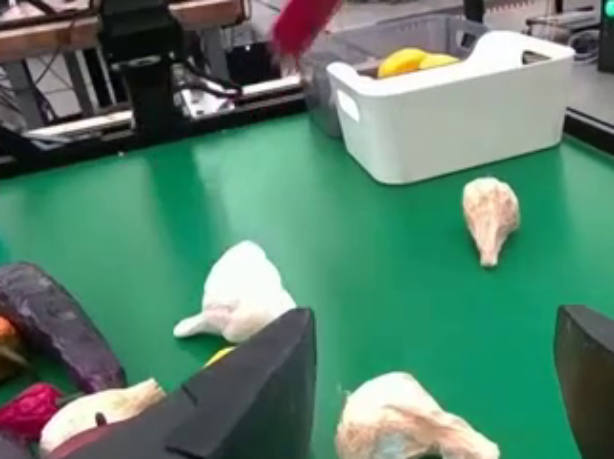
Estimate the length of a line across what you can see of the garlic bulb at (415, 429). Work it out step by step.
Actual span ≈ 5.7 cm
Endpoints: (338, 428), (475, 430)
Apparent span = √((475 - 338)² + (430 - 428)²) = 137 px
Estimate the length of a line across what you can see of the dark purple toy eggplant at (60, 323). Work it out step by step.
Actual span ≈ 3.4 cm
Endpoints: (37, 351), (77, 304)
Apparent span = √((77 - 37)² + (351 - 304)²) = 62 px
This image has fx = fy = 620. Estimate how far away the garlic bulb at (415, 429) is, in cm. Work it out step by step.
Distance from the camera = focal length × actual span / apparent span = 620 × 5.7 / 137 = 25.8 cm
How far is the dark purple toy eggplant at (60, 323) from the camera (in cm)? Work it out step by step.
Distance from the camera = focal length × actual span / apparent span = 620 × 3.4 / 62 = 34.0 cm
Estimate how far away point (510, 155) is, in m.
0.549
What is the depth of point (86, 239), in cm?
51.0
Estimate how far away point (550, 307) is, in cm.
35.9
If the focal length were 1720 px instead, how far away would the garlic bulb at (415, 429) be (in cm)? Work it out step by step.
Distance from the camera = focal length × actual span / apparent span = 1720 × 5.7 / 137 = 71.6 cm
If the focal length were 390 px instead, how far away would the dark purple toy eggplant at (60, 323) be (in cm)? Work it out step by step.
Distance from the camera = focal length × actual span / apparent span = 390 × 3.4 / 62 = 21.4 cm
